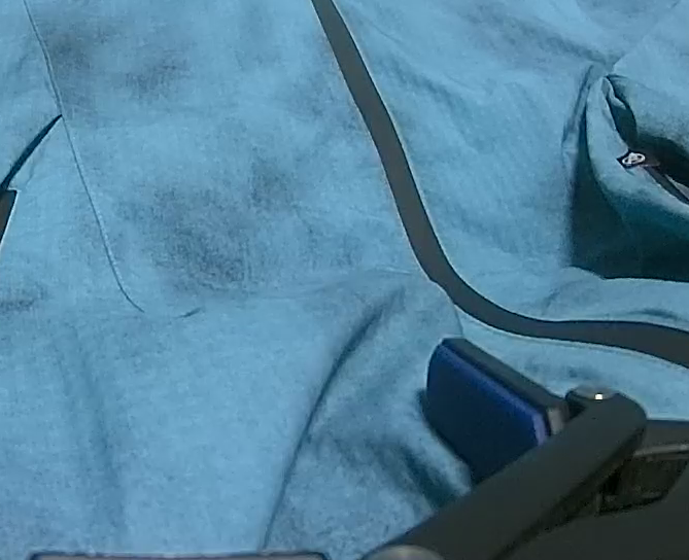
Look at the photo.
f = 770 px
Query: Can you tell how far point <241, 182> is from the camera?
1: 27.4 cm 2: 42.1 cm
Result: 1
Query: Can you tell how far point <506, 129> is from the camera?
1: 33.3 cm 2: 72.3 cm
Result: 1
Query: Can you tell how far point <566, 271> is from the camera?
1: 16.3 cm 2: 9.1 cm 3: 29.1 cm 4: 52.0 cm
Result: 3
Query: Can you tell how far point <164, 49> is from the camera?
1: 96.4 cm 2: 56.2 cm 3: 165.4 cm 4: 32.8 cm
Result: 4
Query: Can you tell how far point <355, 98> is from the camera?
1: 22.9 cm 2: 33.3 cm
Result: 2
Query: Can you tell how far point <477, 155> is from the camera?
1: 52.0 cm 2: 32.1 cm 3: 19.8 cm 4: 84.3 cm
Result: 2
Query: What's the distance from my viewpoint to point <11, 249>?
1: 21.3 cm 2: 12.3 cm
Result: 1
